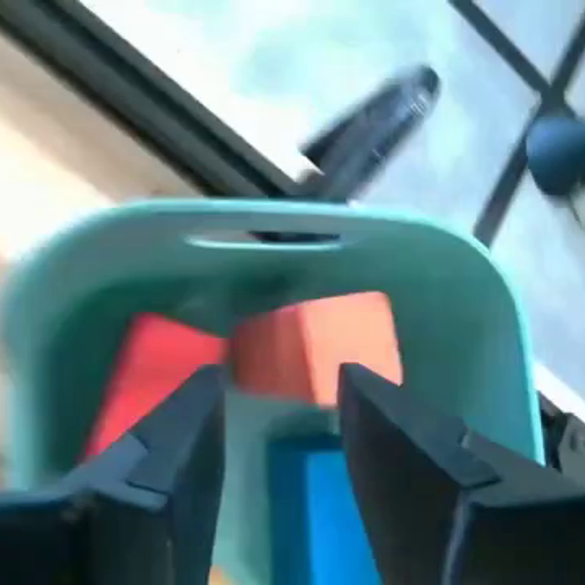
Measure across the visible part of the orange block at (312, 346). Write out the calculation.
Real size ≈ 2.9 cm
Endpoints: (304, 303), (324, 405)
Size in the image = sqrt((324 - 304)^2 + (405 - 303)^2) = 104 px
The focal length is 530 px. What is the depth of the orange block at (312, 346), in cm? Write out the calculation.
Depth = focal length * real size / size in the image = 530 * 2.9 / 104 = 14.8 cm
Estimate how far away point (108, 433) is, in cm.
16.8
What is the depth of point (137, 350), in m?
0.175
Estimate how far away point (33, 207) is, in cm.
18.7
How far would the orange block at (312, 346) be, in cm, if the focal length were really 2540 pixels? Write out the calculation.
Depth = focal length * real size / size in the image = 2540 * 2.9 / 104 = 70.8 cm
